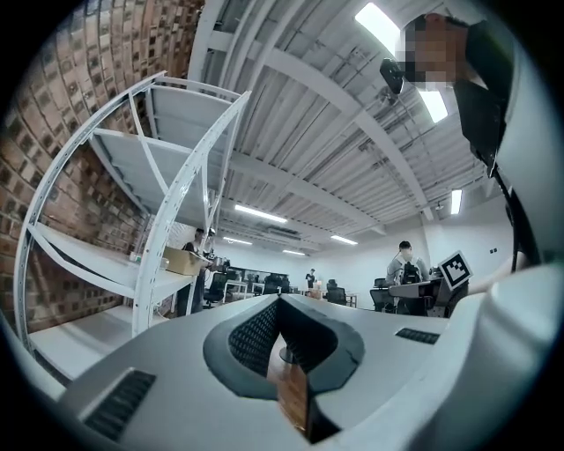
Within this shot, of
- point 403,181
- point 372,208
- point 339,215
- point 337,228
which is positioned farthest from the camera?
point 337,228

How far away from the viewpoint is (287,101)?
130.1 cm

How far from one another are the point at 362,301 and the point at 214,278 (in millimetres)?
4649

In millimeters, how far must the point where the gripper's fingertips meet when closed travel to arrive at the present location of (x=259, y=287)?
5299

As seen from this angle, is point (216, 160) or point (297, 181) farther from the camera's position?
point (297, 181)

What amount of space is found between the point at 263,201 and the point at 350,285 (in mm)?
4175

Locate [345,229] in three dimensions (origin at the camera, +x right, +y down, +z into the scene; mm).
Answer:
(2215, 200, 4423)

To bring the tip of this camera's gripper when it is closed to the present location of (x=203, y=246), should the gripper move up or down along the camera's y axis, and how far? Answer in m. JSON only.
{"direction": "down", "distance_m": 0.145}

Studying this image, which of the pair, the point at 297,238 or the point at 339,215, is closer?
the point at 339,215

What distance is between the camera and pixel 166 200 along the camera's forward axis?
25.6 centimetres

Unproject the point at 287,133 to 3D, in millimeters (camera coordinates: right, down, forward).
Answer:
(85, -1314, 1718)

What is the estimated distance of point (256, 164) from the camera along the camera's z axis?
7.166ft

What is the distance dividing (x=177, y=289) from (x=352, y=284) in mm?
5187

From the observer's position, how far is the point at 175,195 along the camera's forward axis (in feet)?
0.89

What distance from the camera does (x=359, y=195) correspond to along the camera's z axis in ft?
9.04

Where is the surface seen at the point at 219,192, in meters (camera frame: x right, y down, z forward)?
(-0.618, -0.313, 1.241)

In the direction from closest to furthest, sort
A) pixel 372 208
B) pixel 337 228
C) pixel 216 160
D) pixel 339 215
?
pixel 216 160 < pixel 372 208 < pixel 339 215 < pixel 337 228

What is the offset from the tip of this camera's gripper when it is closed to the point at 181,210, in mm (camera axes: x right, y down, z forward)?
(-655, -142, 635)

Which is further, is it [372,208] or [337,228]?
[337,228]

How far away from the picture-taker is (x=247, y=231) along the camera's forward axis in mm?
4835

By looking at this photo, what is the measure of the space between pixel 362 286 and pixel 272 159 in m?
4.70

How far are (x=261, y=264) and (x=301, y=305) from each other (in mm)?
5157

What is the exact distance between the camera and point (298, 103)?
1.31 meters

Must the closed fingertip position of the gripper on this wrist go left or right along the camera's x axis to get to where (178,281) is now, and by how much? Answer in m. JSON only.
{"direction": "left", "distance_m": 0.417}

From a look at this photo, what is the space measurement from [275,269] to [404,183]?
479.2 cm

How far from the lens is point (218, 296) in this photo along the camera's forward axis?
8.944ft

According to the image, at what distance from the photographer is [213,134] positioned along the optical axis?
1.226 ft
